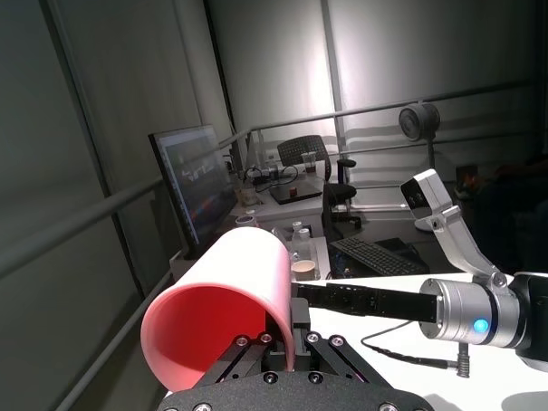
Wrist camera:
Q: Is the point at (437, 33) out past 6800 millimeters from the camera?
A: No.
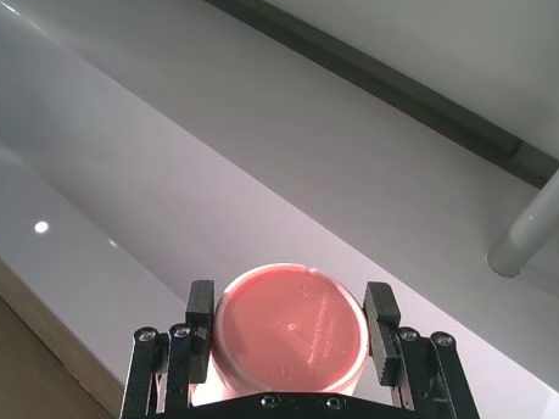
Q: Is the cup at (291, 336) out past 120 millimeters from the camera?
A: Yes.
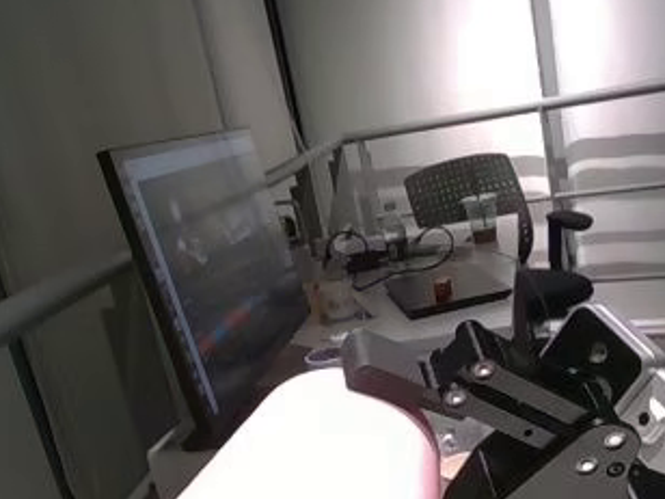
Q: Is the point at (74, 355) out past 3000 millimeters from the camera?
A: No.
